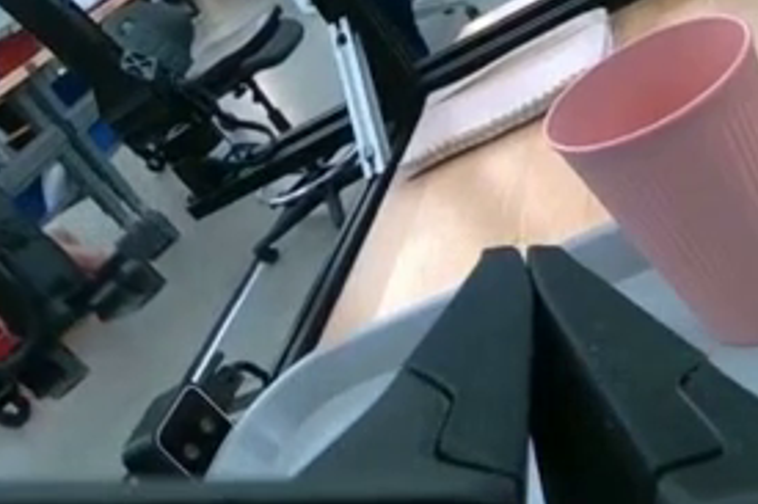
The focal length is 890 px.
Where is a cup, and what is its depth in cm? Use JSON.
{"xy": [665, 133], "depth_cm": 28.9}
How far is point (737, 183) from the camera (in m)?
0.301
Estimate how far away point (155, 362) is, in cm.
307.0
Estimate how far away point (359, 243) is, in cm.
66.6
